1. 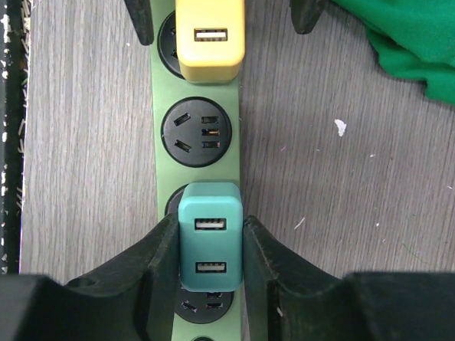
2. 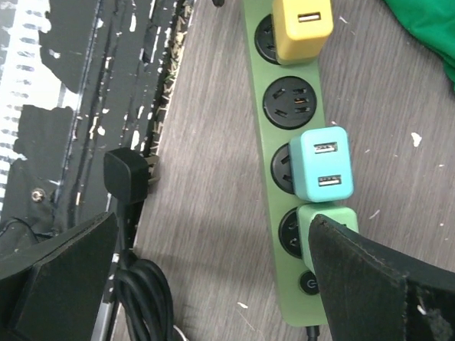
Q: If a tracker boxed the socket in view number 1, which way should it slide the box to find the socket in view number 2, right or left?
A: right
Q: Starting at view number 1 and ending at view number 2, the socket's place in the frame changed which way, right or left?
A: right
